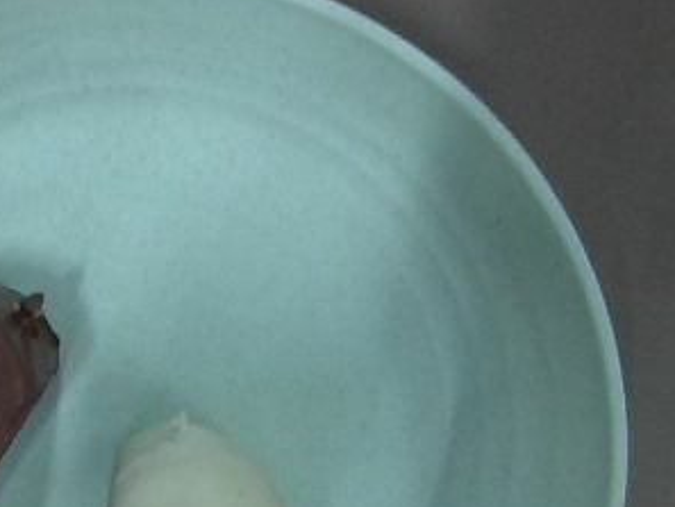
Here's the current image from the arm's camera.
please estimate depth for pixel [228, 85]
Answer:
22 cm
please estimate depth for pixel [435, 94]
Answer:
21 cm
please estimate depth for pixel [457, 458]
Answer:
23 cm
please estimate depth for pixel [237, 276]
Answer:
23 cm
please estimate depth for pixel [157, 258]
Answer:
22 cm
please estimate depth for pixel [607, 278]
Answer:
24 cm
